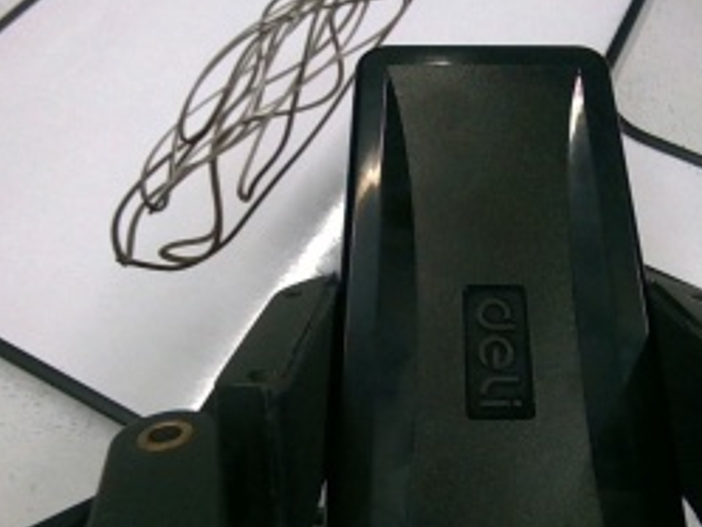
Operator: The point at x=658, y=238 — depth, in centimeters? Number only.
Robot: 14.2
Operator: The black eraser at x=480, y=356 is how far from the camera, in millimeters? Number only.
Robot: 79
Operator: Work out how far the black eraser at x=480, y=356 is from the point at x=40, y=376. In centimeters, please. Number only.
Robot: 10.5
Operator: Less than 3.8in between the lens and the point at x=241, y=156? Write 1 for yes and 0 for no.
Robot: 0
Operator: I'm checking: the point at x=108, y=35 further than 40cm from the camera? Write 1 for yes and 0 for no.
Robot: 0
